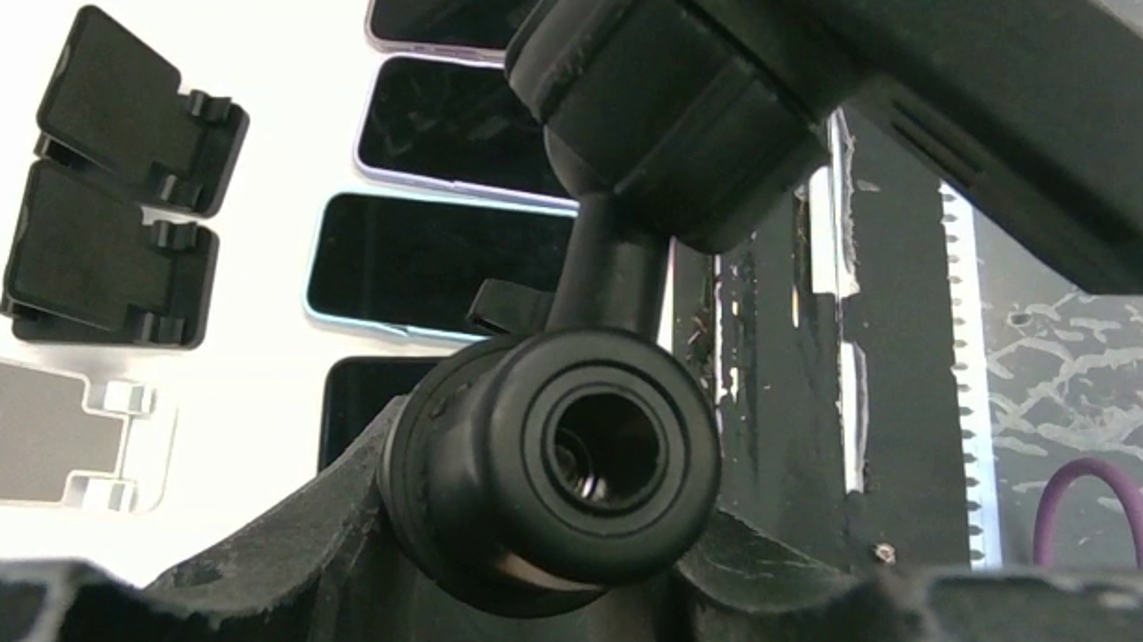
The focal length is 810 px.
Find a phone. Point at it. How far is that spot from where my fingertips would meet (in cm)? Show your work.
Where the fingertips would meet: at (502, 415), depth ~ 14.9 cm
Phone: at (409, 254), depth ~ 42.7 cm
Forward = object depth - fingertip depth = 42.7 - 14.9 = 27.8 cm
Right of the fingertips ~ -5.3 cm
Down from the fingertips ~ -5.0 cm
Distance = sqrt(forward**2 + right**2 + down**2) = sqrt(27.8**2 + (-5.3)**2 + (-5.0)**2) = 28.7 cm
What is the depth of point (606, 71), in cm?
10.5
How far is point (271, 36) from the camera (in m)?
0.483
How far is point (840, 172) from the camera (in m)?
0.417
